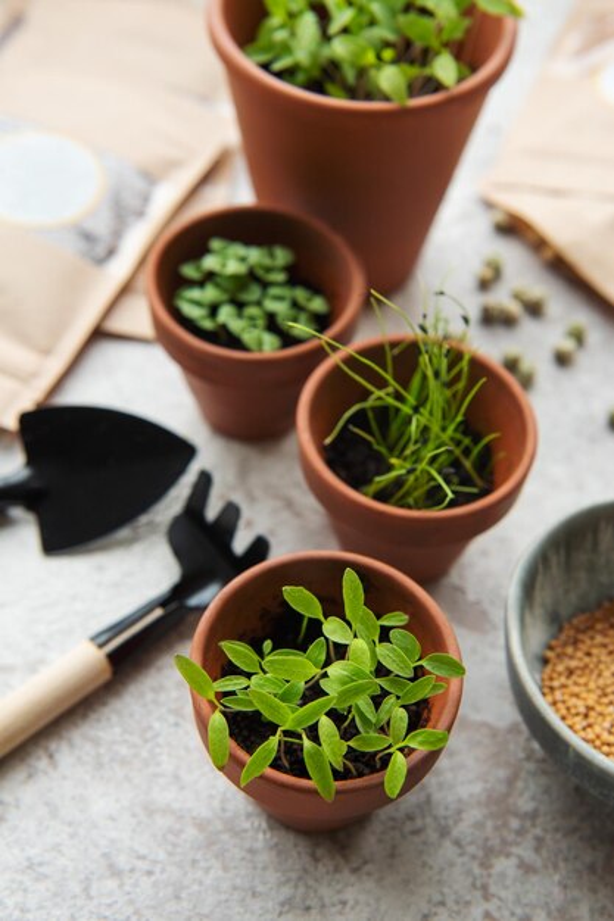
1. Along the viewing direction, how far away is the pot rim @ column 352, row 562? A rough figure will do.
47 cm
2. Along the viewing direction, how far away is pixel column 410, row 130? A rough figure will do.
54 cm
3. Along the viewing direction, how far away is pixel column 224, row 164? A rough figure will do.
63 cm
